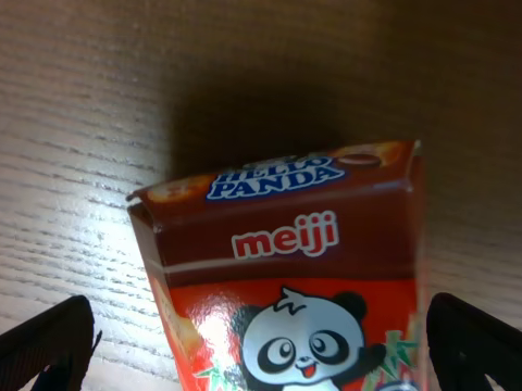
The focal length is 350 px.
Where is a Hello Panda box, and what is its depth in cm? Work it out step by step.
Pixel: (277, 238)
Opposite edges: (146, 267), (417, 266)
Size in the image = √((417 − 146)² + (267 − 266)²) = 271 px
Physical size ≈ 6.7 cm
Depth = focal length × physical size / size in the image = 350 × 6.7 / 271 = 8.7 cm
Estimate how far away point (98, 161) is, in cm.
11.6
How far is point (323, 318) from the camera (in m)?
0.086
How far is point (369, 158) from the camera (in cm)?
8.6
